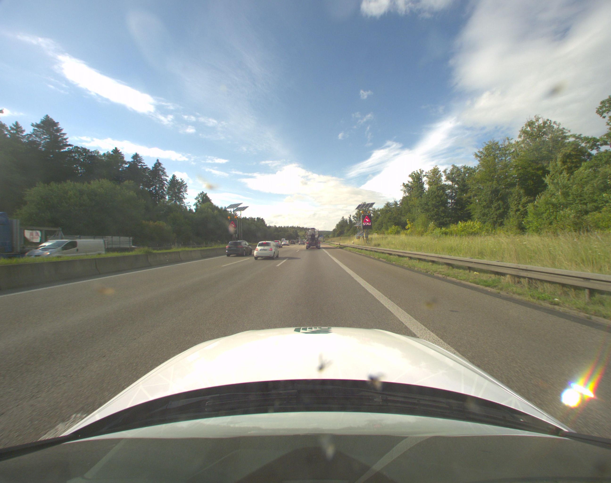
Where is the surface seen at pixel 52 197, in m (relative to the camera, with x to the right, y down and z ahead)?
(-33.56, -5.47, 29.86)

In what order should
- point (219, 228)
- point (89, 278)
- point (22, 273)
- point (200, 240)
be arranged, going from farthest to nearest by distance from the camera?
point (219, 228), point (200, 240), point (89, 278), point (22, 273)

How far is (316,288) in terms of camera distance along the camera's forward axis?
23.6 feet

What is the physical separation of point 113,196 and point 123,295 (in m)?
41.6

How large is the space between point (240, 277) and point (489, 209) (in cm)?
5649

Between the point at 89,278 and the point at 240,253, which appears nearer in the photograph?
the point at 89,278

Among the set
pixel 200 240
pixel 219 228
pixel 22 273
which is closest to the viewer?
pixel 22 273

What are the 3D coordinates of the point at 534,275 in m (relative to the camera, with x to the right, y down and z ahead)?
(5.71, 0.88, 5.79)

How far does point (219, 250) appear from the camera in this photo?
26018mm

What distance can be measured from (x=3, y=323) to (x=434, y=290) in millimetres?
9758

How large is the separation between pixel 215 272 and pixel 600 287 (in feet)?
40.7

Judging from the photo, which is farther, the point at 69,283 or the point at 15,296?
the point at 69,283

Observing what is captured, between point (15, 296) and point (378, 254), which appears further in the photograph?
point (378, 254)

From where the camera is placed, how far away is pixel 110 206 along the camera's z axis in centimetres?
3512

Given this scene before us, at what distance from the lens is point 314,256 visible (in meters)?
21.7

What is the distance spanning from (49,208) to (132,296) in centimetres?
3735

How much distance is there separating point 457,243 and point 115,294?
20.0 meters

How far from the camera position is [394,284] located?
773 centimetres

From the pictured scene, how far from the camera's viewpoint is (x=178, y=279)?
937 cm

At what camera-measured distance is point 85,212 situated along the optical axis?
3184cm

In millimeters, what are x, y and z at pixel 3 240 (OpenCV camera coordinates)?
(-22181, 56, 16570)

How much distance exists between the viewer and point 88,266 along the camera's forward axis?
10.8 metres

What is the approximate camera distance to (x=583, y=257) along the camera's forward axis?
8027 mm
